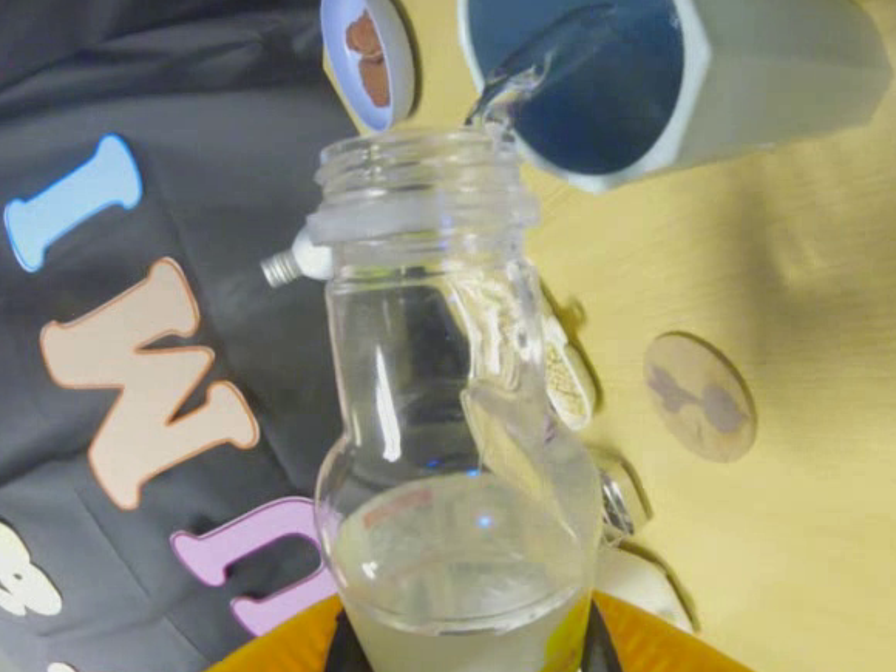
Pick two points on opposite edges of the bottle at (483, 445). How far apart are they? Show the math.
True size: about 5.0 cm
Endpoints: (331, 450), (579, 443)
Size in the image = sqrt((579 - 331)^2 + (450 - 443)^2) = 248 px
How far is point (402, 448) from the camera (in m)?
0.090
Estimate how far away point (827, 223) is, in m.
0.166
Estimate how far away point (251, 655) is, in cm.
9.8
